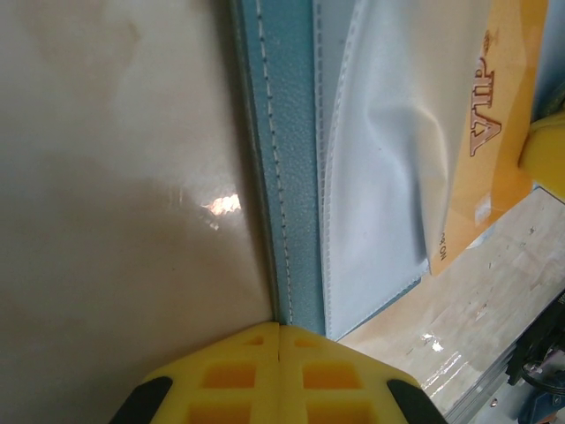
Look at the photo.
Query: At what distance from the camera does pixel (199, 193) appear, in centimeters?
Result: 6.4 centimeters.
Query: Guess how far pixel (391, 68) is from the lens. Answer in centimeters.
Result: I'd say 7.2 centimeters.
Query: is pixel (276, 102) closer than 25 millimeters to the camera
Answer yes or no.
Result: No.
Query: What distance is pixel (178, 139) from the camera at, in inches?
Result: 2.3 inches or so.
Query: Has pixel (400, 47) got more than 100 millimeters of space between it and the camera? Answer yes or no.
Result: No.
